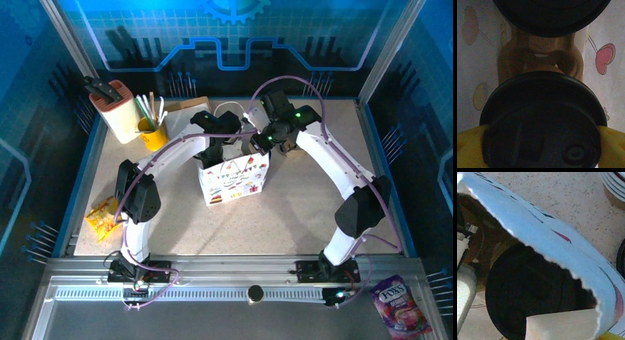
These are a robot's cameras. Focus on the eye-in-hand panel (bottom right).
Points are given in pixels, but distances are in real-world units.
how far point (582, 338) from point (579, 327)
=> About 0.4 centimeters
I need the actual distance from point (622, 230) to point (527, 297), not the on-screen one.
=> About 15.7 centimeters
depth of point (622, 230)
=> About 29.9 centimeters
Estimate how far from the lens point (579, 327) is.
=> About 7.7 centimeters
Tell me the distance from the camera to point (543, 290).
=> About 20.1 centimeters
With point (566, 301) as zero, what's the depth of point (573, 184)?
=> About 11.2 centimeters
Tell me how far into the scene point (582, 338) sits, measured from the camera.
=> About 7.4 centimeters
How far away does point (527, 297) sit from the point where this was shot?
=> About 20.3 centimeters
